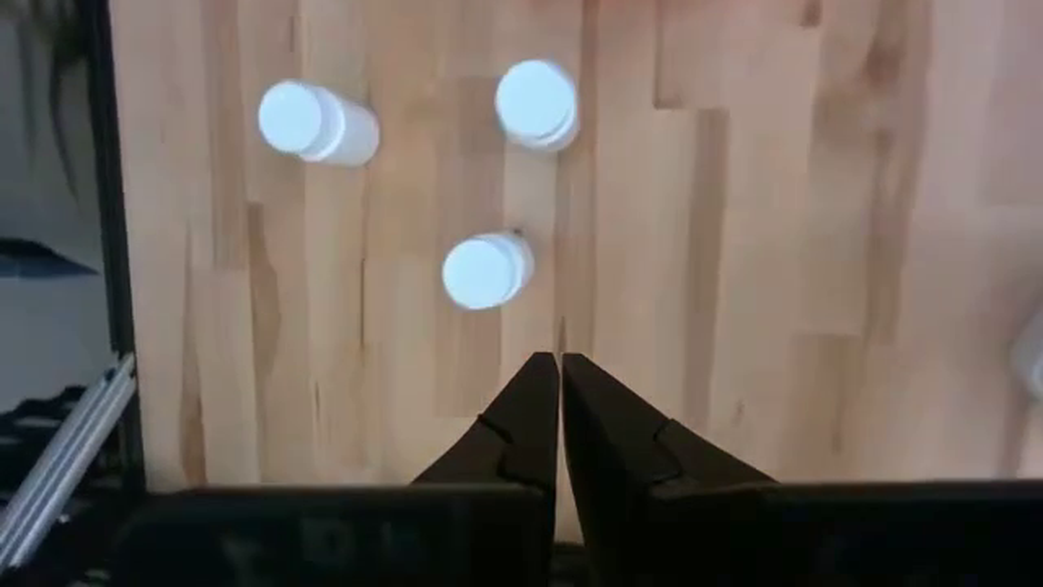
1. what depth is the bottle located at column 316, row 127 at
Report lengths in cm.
26.8 cm
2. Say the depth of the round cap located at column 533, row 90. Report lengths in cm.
24.8 cm
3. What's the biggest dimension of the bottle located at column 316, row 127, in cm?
7.2 cm
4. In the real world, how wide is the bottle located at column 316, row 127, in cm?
3.9 cm
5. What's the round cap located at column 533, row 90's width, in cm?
3.7 cm
